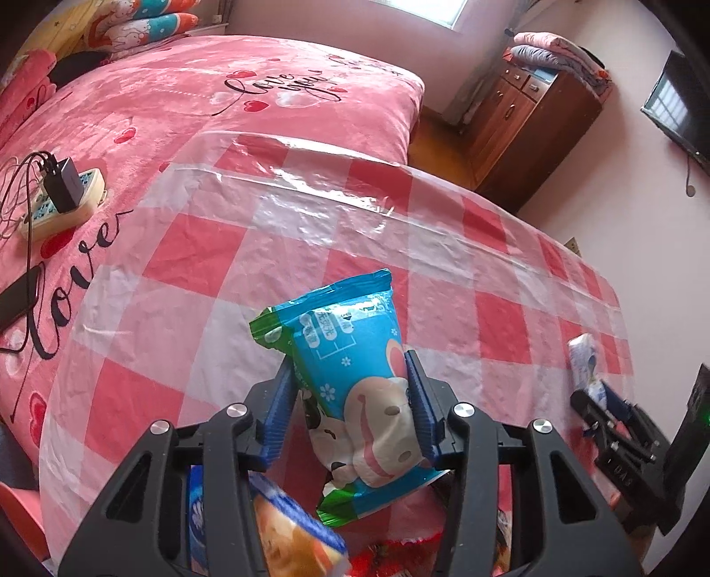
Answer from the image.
From the viewpoint of this shot, is point column 356, row 353 under 18 cm away? yes
What depth would a depth sensor at the camera report for point column 155, row 485? A rough figure will do. 4 cm
Depth to point column 530, row 196, please. A rough figure will do. 123 cm
What depth would a depth sensor at the camera report for point column 320, row 92? A rough figure will do. 52 cm
Can you tell how far point column 346, row 513 is from the camera? A rough figure will do. 8 cm
